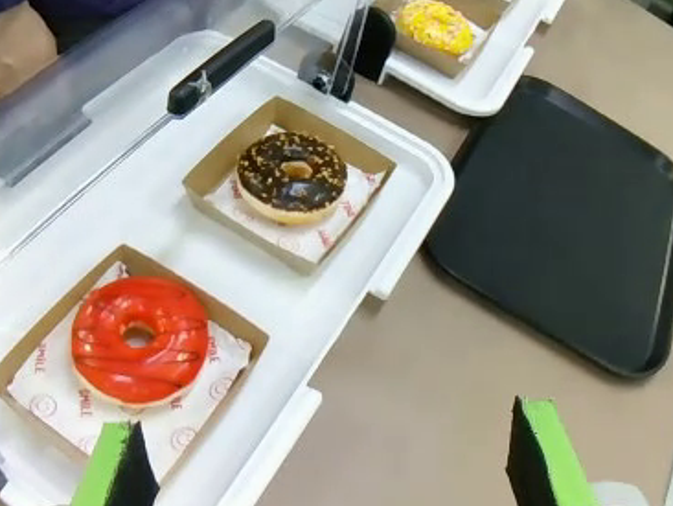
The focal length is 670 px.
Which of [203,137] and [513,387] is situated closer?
[513,387]

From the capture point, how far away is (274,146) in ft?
1.852

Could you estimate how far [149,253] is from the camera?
19.64 inches

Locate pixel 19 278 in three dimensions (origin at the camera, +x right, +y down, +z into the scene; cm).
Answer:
(-23.4, 2.1, 45.6)

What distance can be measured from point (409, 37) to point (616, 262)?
330 mm

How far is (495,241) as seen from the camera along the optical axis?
60.8 cm

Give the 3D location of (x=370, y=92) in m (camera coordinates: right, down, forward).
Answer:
(0.037, -0.168, 0.689)

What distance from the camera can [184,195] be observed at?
0.540 m

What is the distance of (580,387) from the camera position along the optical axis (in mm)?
530

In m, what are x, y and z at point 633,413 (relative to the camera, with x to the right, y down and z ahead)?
(0.256, 0.138, 0.526)

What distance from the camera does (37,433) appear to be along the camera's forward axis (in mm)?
389

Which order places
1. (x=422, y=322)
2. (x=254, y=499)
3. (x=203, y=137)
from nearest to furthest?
(x=254, y=499), (x=422, y=322), (x=203, y=137)

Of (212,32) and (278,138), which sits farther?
(278,138)

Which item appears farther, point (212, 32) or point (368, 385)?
point (368, 385)

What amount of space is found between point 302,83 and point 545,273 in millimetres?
291

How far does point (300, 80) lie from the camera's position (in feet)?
2.050

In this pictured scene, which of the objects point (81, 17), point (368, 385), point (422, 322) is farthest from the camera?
point (81, 17)

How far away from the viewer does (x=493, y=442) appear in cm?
48.2

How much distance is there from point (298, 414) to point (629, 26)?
0.858m

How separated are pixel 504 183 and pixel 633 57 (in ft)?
1.365

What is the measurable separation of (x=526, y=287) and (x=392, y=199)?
0.145 meters

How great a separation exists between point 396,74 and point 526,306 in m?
0.283

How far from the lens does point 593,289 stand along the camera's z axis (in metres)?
0.604
